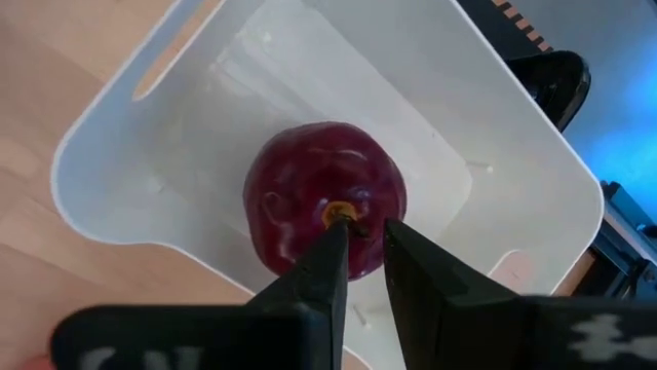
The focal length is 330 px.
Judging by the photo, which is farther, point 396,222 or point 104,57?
point 104,57

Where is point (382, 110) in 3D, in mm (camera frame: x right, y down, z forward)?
(32, -43, 193)

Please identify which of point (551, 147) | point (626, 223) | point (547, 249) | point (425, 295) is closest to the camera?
point (425, 295)

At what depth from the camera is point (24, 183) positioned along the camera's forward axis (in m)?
0.157

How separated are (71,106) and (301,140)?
0.120m

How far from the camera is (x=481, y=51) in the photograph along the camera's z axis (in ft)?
0.419

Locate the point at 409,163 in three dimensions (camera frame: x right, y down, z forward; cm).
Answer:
(5.0, -1.3, 20.5)

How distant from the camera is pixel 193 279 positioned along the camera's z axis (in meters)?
0.187

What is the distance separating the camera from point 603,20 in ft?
0.749

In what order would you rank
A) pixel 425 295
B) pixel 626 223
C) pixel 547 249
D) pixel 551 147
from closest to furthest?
pixel 425 295
pixel 551 147
pixel 547 249
pixel 626 223

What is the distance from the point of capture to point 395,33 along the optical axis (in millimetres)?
152

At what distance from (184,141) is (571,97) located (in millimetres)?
223

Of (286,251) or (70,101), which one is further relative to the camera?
(70,101)

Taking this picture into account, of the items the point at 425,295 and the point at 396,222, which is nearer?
the point at 425,295

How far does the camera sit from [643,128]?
0.257 m

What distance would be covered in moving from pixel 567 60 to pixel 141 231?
251 mm

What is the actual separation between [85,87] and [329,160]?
0.129m

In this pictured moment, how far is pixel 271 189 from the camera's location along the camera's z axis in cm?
11.8

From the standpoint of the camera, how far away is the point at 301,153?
0.381 ft

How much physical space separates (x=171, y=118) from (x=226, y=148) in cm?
3.0

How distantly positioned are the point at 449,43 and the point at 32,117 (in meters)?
0.190

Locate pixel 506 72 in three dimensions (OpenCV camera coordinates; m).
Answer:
(0.070, -0.044, 0.129)

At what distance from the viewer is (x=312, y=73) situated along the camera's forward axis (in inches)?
7.06
